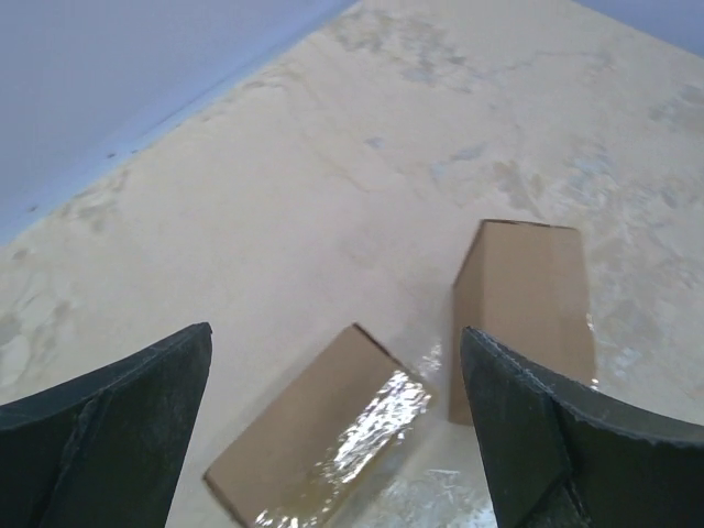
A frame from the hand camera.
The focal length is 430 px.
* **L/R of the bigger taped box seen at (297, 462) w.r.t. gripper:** left
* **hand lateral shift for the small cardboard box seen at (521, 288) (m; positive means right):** +0.104
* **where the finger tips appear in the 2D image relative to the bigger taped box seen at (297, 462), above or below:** above
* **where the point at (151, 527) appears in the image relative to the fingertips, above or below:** below
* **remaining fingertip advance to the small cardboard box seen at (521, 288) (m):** 0.076
